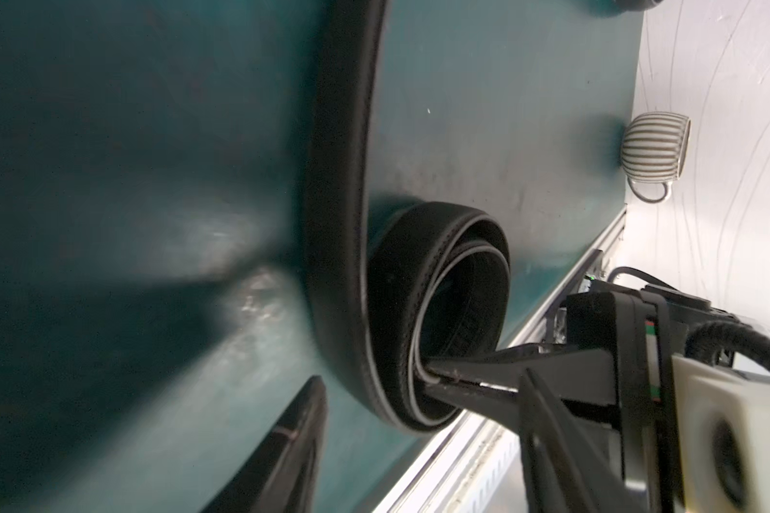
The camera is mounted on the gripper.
In the wrist-mounted camera's frame, is an up or a down shift needed to point at the half-coiled belt at (397, 254)?
=> To point right at the half-coiled belt at (397, 254), the image-frame shift for the gripper is up.
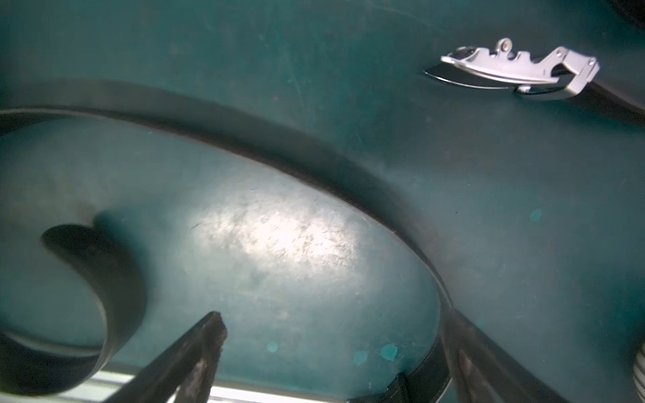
In the wrist-mounted camera's frame, is an up or a down shift needed to point at the silver buckle at (516, 68)?
=> To point right at the silver buckle at (516, 68), the image-frame shift for the gripper is up.
